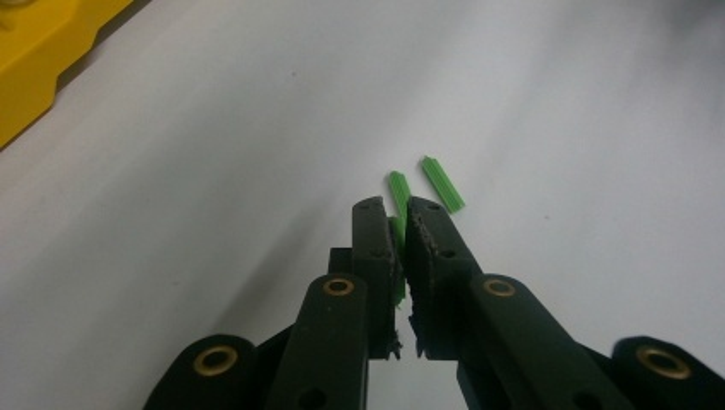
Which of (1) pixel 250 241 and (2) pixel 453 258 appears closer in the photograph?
(2) pixel 453 258

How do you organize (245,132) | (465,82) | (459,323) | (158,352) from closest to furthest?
(459,323) → (158,352) → (245,132) → (465,82)

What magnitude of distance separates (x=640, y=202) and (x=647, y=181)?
1.2 centimetres

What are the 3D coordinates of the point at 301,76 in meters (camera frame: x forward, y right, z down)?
(0.167, -0.027, -0.058)

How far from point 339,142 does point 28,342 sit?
0.419ft

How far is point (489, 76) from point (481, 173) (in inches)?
2.07

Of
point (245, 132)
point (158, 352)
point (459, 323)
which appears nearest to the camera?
point (459, 323)

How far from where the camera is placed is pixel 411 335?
0.128 meters

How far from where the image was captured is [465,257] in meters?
0.080

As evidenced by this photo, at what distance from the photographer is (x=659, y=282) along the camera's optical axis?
15.5cm

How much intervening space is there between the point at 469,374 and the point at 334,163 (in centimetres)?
10.3

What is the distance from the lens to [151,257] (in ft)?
0.438

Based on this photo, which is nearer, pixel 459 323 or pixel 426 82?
pixel 459 323

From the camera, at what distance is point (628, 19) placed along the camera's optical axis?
20.3 cm

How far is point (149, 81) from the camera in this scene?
156mm

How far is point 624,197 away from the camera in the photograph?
6.55 inches

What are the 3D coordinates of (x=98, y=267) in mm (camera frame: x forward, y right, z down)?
(130, -93, 22)

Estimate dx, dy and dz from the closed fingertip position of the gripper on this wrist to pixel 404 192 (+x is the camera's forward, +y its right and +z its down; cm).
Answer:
(3.8, 0.7, -1.3)

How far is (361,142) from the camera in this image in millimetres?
160

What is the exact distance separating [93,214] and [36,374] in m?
0.054

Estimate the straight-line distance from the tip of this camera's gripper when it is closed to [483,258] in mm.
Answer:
55

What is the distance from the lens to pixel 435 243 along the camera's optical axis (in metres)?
0.085

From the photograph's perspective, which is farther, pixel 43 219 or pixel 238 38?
pixel 238 38

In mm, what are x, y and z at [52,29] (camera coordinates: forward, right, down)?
(128, -108, -61)

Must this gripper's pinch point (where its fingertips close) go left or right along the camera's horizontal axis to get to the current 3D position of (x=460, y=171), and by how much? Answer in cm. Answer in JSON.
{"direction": "right", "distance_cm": 3.3}

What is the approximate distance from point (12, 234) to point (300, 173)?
0.335 feet

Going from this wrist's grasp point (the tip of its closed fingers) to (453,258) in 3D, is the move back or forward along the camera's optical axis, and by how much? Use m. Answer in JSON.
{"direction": "back", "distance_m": 0.035}
